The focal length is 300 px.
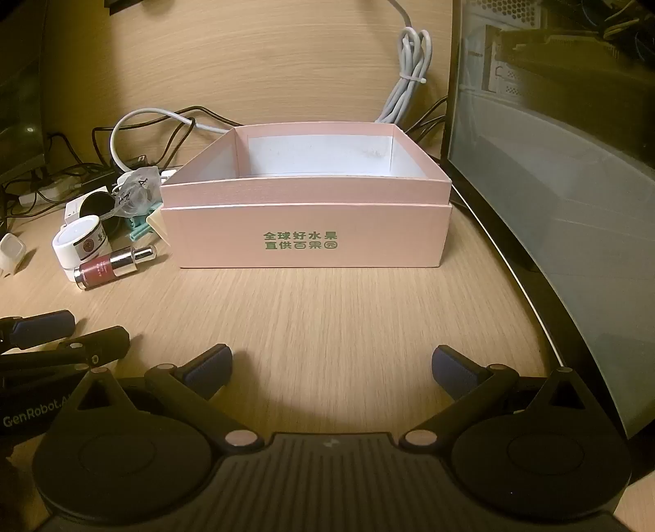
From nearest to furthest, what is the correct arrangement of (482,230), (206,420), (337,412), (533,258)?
(206,420)
(337,412)
(533,258)
(482,230)

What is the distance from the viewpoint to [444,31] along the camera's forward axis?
11.21 inches

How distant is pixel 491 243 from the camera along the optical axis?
0.829 ft

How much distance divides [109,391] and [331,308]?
14.4 cm

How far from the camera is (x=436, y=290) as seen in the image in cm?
20.5

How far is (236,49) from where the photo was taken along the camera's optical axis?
31.8 cm

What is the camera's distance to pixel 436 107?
340 millimetres

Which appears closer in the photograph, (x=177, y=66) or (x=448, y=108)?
(x=448, y=108)

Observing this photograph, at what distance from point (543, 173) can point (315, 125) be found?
265mm

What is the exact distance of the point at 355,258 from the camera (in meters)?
0.22

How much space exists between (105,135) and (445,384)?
1.942 feet

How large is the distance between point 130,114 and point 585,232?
1.713 feet

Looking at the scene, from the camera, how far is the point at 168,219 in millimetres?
199

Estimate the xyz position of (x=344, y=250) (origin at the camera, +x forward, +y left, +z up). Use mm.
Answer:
(215, -12, 18)

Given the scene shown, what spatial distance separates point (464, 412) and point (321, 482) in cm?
4.0

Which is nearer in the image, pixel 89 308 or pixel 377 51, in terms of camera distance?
pixel 89 308

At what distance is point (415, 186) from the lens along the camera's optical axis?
0.607 feet

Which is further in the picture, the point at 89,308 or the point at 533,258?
the point at 89,308

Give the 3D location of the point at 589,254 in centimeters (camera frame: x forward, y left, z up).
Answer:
(10.9, -13.0, 1.1)

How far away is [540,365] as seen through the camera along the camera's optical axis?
0.492ft

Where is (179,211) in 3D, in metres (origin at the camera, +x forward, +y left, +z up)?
(0.195, 0.105, 0.046)

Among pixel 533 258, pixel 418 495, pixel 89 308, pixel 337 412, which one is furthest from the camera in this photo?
pixel 89 308

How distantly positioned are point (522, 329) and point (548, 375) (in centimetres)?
3.9
